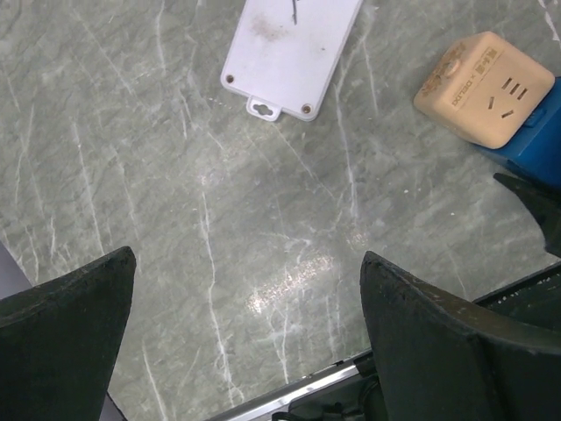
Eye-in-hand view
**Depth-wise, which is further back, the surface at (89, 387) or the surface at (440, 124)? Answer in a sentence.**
Between the surface at (89, 387) and the surface at (440, 124), the greater distance from the camera belongs to the surface at (440, 124).

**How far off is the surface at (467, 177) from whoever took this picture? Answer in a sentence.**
The camera sees the surface at (467, 177) at a depth of 321 millimeters.

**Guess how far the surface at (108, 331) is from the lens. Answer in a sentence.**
The distance from the camera to the surface at (108, 331) is 119 millimeters.

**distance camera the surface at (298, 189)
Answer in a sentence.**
The depth of the surface at (298, 189) is 329 millimeters.

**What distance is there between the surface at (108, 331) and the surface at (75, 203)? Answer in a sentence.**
Measured in 3D, the distance from the surface at (108, 331) to the surface at (75, 203) is 264 millimeters.

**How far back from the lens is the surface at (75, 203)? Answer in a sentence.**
The surface at (75, 203) sits 341 millimeters from the camera.

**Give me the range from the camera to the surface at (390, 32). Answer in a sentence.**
The depth of the surface at (390, 32) is 301 millimeters.

